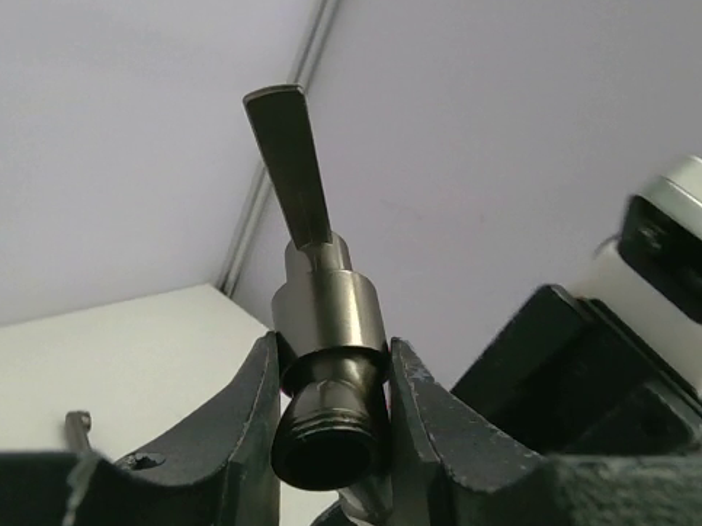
**Question:** At what distance from the camera does the spot at (387, 381) appear in centimeters?
**Answer:** 13.9 centimetres

**Question:** Guess how far the spot at (194, 234) is from the lens. Use centimeters.
**Answer:** 93.1 centimetres

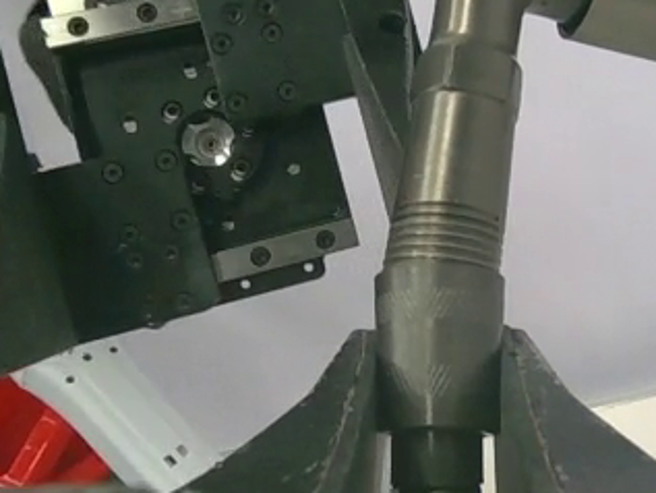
**Question:** At what distance from the camera does the spot at (601, 183) appear in centimeters?
**Answer:** 74.0 centimetres

**Question:** Guess how far the spot at (460, 34) is from the lens. Use centimeters.
**Answer:** 13.4 centimetres

